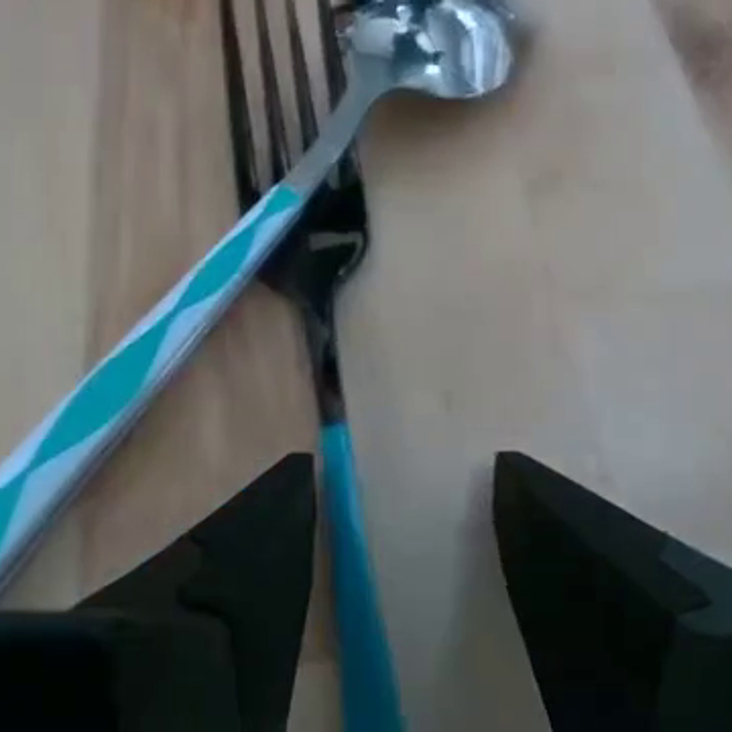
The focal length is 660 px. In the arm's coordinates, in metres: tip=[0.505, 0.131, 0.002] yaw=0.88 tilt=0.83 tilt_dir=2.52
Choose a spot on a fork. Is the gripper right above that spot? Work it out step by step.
Fork: pixel (334, 407)
Spot straight below the gripper: (408, 481)
Gap right in the picture ≈ -0.012 m
Gap up in the picture ≈ 0.011 m
Picture right, in the arm's axes = (cos(yaw), sin(yaw)) = (cos(0.88), sin(0.88)) = (0.637, 0.771)
Picture up, in the arm's axes = (-sin(yaw), cos(yaw)) = (-0.771, 0.637)
Move = gap right × picture right + gap up × picture up = -0.012 × (0.637, 0.771) + 0.011 × (-0.771, 0.637) = (-0.016, -0.002) m
Goal = tip + move = (0.505, 0.131) + (-0.016, -0.002) = (0.489, 0.129) m
Distance to move = √((-0.016)² + (-0.002)²) = 0.016 m
Lined up (within 0.02 m)? 0.016 < 0.02, so yes
